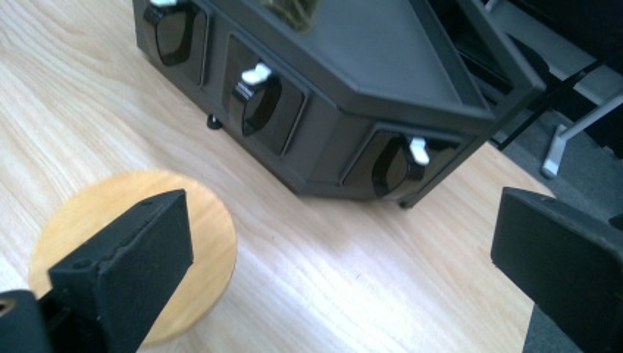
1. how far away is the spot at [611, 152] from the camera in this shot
182 cm
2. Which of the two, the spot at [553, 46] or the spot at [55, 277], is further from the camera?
The spot at [553, 46]
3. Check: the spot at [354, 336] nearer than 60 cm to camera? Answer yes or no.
Yes
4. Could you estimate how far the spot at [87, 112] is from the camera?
31 cm
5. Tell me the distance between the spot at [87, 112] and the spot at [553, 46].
198 cm
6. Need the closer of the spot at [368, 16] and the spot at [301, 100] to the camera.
The spot at [301, 100]
